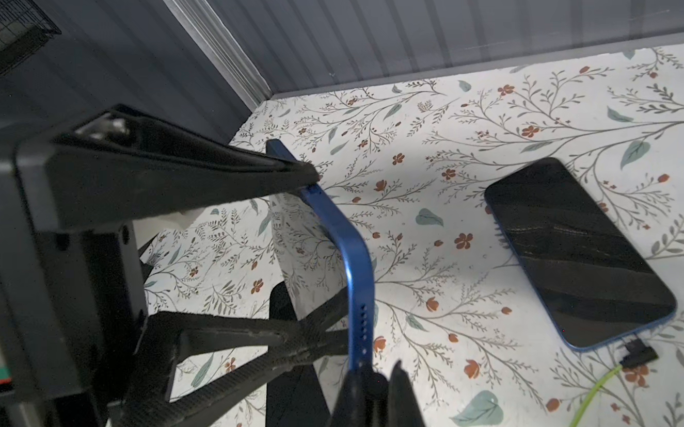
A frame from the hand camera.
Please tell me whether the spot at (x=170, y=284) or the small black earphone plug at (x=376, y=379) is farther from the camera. spot at (x=170, y=284)
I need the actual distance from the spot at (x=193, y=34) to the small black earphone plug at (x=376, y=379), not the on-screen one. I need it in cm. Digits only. 74.8
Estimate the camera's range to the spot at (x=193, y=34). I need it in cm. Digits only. 68.1
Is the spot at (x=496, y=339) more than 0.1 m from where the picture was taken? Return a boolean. True
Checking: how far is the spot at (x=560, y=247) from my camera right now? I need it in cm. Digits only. 24.7
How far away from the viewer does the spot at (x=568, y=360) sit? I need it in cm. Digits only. 21.5
